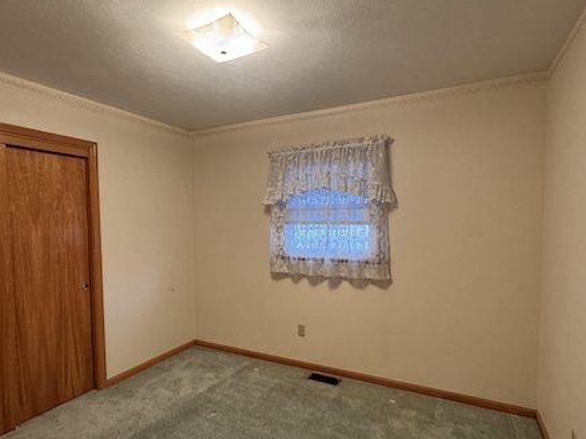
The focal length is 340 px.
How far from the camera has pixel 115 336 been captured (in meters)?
2.91

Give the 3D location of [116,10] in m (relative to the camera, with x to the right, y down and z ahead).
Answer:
(-0.84, -0.98, 1.62)

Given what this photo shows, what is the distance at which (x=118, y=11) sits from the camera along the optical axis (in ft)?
5.34

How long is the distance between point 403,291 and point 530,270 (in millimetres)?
894

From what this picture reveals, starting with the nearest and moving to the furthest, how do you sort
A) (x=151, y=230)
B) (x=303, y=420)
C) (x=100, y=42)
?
(x=100, y=42) < (x=303, y=420) < (x=151, y=230)

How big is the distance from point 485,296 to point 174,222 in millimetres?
2999

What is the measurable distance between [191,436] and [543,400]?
7.82 feet

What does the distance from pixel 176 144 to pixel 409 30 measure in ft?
8.61

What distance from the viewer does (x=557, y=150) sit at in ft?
7.10

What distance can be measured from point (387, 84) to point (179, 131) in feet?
7.38

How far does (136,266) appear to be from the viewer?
3161 millimetres

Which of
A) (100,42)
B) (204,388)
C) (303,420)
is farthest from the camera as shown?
(204,388)

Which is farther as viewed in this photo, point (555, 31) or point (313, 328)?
point (313, 328)

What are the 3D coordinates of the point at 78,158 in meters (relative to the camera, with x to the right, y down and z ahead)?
(-1.78, -0.49, 2.72)

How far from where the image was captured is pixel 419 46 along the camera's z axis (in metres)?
2.05

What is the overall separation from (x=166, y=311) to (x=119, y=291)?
2.09 feet

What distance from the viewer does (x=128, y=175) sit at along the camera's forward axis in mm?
3118

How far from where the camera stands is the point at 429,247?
9.10 ft

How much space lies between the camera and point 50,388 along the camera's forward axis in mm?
2455

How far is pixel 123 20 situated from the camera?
170cm

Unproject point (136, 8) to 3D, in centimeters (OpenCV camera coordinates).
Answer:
(-75, -99, 162)

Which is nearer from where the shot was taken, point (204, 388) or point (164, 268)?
point (204, 388)

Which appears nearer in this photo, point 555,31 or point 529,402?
point 555,31
